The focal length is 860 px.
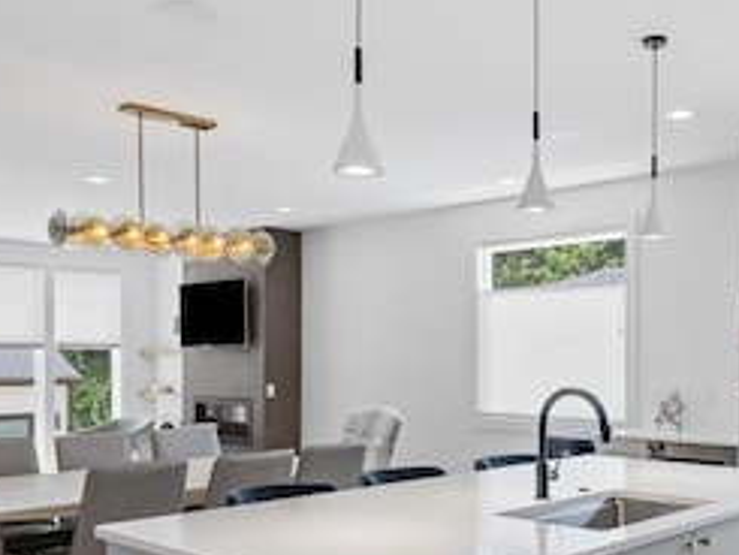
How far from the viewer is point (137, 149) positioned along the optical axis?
18.3 ft

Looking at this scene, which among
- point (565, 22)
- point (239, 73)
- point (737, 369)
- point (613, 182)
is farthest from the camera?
point (613, 182)

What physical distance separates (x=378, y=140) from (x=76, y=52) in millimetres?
1801

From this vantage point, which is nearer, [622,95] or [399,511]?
[399,511]

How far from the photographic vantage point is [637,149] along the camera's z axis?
529cm

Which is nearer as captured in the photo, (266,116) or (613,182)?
(266,116)

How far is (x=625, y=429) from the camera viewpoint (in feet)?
18.7

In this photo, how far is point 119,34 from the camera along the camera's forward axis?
3.68 metres

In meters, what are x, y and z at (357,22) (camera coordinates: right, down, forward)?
(-0.02, -0.90, 3.24)

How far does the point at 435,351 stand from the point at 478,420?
2.51 feet

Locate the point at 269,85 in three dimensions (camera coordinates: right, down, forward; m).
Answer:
(-0.43, -0.87, 4.26)

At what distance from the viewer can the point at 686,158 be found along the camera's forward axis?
18.0 feet

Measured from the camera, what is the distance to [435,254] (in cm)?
748

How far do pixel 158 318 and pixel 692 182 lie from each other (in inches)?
269

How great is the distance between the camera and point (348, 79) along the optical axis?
413 centimetres

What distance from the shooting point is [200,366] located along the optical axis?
931 centimetres

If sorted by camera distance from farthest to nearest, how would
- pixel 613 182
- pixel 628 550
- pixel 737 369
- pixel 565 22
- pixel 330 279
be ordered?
1. pixel 330 279
2. pixel 613 182
3. pixel 737 369
4. pixel 565 22
5. pixel 628 550

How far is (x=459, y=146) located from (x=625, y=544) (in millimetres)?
3460

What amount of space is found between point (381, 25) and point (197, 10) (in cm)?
67

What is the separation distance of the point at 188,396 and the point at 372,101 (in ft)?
19.0

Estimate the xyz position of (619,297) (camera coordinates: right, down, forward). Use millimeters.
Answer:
(1850, 150, 6152)

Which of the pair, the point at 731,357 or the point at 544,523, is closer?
the point at 544,523

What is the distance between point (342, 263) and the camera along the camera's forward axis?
27.6 feet
